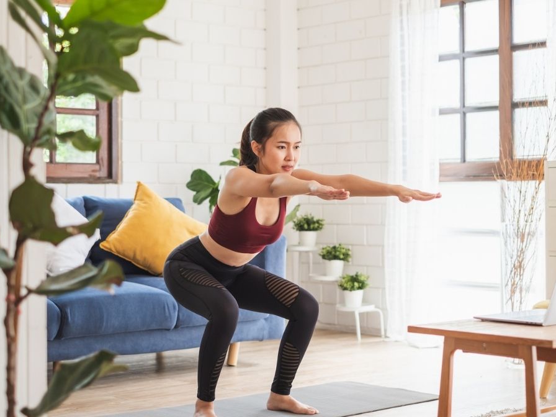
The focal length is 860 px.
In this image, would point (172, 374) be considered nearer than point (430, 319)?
Yes

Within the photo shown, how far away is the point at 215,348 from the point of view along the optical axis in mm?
3214

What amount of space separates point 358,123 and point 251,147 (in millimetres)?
2678

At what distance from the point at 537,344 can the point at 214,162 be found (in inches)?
153

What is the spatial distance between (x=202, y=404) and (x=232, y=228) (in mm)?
666

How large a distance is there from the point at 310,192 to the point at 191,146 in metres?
3.47

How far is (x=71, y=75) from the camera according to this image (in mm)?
1559

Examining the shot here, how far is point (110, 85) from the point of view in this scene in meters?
1.61

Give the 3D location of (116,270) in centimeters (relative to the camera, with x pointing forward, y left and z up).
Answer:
(149, 28, -11)

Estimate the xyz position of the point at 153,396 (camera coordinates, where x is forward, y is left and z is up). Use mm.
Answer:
(3936, 567, -855)

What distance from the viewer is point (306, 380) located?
4.31m

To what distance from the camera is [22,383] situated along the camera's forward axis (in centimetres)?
191

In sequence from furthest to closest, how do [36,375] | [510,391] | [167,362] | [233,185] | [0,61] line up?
[167,362], [510,391], [233,185], [36,375], [0,61]

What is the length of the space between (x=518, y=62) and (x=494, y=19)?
0.37 m

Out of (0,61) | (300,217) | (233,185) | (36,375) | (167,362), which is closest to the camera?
(0,61)

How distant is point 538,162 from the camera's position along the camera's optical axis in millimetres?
4777

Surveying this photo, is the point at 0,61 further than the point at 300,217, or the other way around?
the point at 300,217

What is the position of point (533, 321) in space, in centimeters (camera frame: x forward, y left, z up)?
(277, -82, -37)

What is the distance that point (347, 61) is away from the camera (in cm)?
607

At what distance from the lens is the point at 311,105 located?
20.7 ft

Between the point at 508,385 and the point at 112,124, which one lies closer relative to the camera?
the point at 508,385

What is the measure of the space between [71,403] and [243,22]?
3364 mm

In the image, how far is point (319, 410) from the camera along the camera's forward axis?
11.6ft
